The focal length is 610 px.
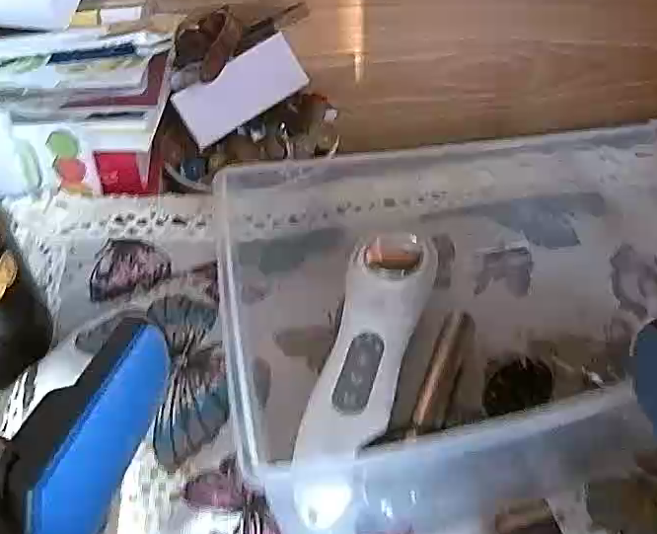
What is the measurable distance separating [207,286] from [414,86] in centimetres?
20.4

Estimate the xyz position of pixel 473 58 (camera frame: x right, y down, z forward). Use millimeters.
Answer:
(100, -144, 395)

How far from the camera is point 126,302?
0.295 m

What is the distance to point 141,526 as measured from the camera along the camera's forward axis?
8.55 inches

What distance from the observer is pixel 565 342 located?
282 mm

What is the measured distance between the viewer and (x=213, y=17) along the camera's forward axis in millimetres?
322

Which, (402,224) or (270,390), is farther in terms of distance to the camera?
(402,224)

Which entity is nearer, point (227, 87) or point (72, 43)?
point (72, 43)

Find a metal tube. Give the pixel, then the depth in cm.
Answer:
(446, 379), 25.4 cm

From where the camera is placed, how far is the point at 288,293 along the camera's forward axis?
31.2 cm

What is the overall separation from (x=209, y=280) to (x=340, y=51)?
0.176 meters

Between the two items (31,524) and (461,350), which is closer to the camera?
(31,524)

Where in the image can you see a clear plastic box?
[451, 152]

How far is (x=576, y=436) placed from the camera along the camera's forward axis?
0.648ft

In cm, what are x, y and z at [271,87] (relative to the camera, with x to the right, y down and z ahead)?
(-3.1, -9.5, 31.3)

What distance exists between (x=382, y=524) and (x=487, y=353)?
10.1 cm

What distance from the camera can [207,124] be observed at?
0.316 m

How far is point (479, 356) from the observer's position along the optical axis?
10.96 inches

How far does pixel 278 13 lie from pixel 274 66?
65 millimetres
